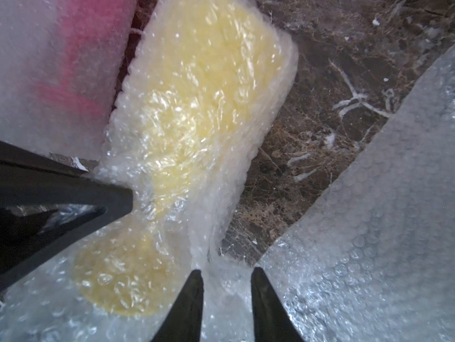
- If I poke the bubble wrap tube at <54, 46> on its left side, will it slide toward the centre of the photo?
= yes
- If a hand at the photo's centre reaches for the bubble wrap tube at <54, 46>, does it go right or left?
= left
